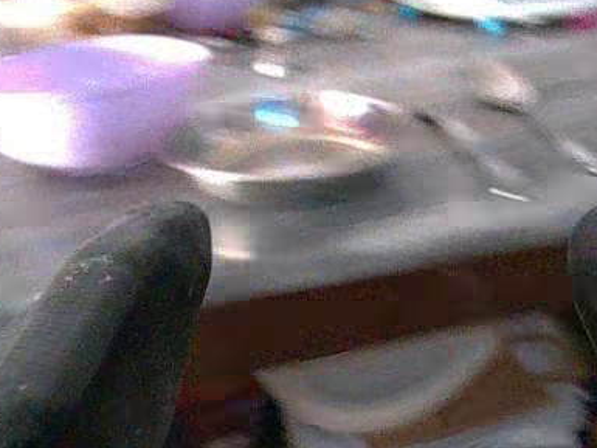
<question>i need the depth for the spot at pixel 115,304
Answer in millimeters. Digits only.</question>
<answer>69</answer>
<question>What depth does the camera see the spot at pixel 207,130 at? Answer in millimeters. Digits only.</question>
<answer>389</answer>
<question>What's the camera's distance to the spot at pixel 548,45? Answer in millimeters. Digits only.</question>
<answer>602</answer>
